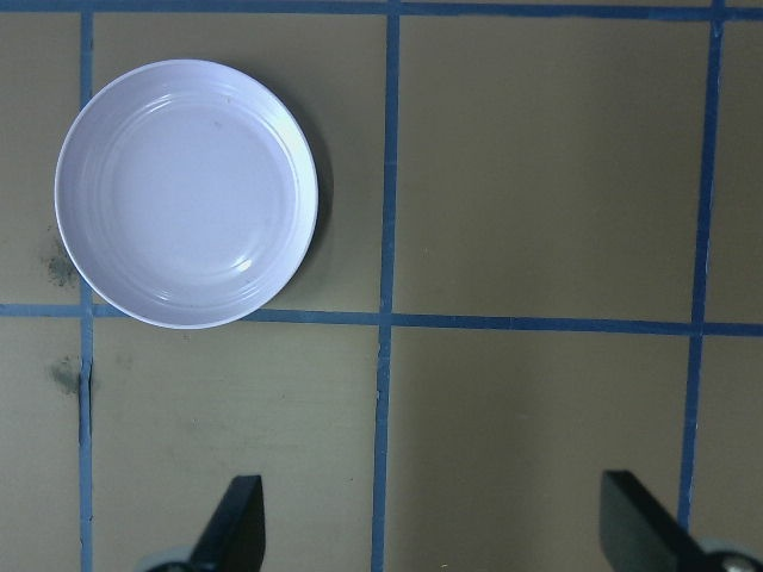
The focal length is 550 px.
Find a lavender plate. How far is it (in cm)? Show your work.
Position in the image: (187, 193)
Opposite edges: (185, 60), (185, 328)
Size in the image = 328 − 60 = 268 px
True size ≈ 19.7 cm
Depth = focal length × true size / size in the image = 550 × 19.7 / 268 = 40.4 cm
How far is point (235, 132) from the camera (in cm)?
42.4
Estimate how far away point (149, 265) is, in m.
0.432
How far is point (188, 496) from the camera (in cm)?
44.6
